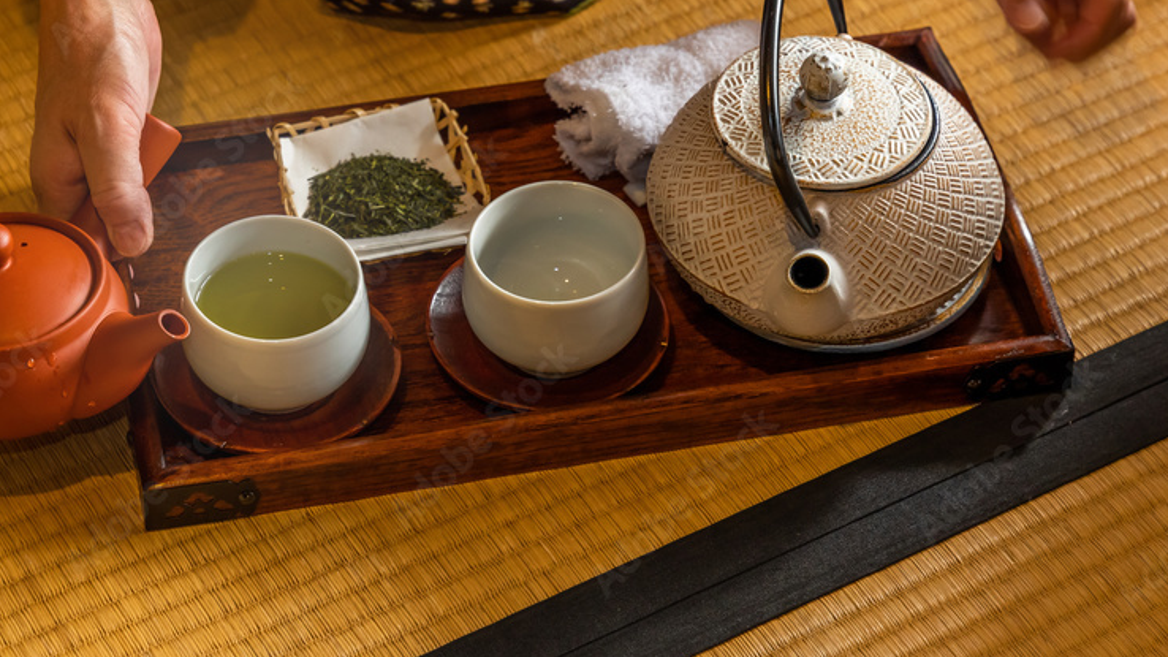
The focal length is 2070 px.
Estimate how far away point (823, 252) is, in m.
0.981
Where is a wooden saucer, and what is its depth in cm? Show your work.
Location: (524, 385)
Edge pixels: (429, 347), (651, 369)
Apparent size = √((651 − 429)² + (369 − 347)²) = 223 px
True size ≈ 11.1 cm
Depth = focal length × true size / apparent size = 2070 × 11.1 / 223 = 103.0 cm
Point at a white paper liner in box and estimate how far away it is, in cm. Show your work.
Location: (385, 141)
Edge pixels: (282, 133), (477, 212)
Apparent size = √((477 − 282)² + (212 − 133)²) = 210 px
True size ≈ 11.4 cm
Depth = focal length × true size / apparent size = 2070 × 11.4 / 210 = 112.4 cm
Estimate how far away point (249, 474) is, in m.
0.991
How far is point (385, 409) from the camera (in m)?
1.020
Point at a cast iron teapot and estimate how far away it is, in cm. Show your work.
Location: (828, 186)
Edge pixels: (743, 56), (926, 334)
Apparent size = √((926 − 743)² + (334 − 56)²) = 333 px
True size ≈ 16.1 cm
Depth = focal length × true size / apparent size = 2070 × 16.1 / 333 = 100.1 cm
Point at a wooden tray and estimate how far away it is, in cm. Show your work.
Location: (572, 434)
Edge pixels: (128, 402), (1065, 333)
Apparent size = √((1065 − 128)² + (402 − 333)²) = 940 px
True size ≈ 47.5 cm
Depth = focal length × true size / apparent size = 2070 × 47.5 / 940 = 104.6 cm
